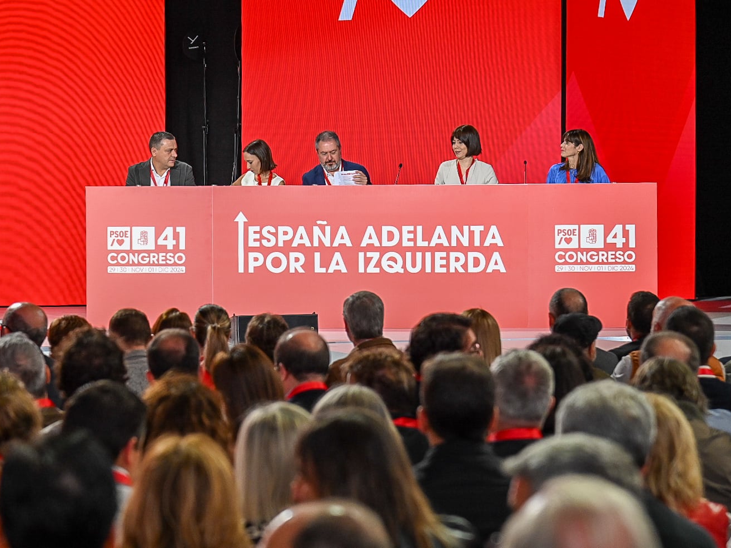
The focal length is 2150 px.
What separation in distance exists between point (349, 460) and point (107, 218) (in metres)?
12.3

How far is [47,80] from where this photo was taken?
22772 mm

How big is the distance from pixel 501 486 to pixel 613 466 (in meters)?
1.97

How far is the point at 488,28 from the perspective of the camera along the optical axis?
22.7 meters

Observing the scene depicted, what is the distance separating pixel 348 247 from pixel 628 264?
6.94 feet

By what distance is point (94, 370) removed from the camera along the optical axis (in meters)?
7.46

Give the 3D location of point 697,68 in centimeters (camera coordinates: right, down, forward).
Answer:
(358, -221, 2311)

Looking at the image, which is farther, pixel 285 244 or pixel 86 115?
pixel 86 115

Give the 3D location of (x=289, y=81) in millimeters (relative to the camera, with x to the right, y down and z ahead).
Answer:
(-789, -2005, 22395)

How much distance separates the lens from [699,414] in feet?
21.0

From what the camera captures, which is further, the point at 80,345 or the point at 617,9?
the point at 617,9

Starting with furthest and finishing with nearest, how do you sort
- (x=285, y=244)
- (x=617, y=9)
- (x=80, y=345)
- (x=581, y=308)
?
(x=617, y=9), (x=285, y=244), (x=581, y=308), (x=80, y=345)

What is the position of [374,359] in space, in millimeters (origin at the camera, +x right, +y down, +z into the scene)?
(29, 278, 6952)

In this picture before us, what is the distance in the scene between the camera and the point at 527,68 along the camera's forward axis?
2272 centimetres

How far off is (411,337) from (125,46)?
14.7 metres

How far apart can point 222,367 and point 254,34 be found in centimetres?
1536

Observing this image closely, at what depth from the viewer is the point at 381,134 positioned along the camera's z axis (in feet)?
74.4

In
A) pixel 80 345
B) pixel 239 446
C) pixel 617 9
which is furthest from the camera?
pixel 617 9

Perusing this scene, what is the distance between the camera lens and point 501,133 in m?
22.7

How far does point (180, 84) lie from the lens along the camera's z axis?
23036mm

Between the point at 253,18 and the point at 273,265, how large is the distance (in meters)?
6.72

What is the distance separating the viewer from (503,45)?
22.7m

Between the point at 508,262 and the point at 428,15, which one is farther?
the point at 428,15
